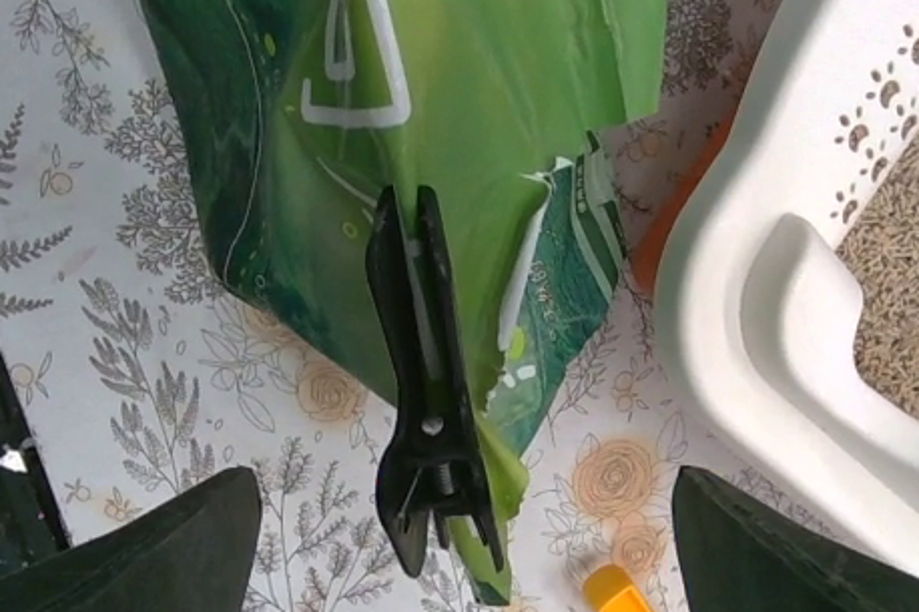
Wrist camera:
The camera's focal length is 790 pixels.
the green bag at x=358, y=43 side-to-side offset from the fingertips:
Left 1.6 cm.
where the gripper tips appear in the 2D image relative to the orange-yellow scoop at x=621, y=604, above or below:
Above.
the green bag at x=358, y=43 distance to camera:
11.9 cm.
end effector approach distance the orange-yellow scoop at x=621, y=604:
7.5 cm.
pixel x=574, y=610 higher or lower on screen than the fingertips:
Lower.
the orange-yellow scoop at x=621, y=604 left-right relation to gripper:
Right.
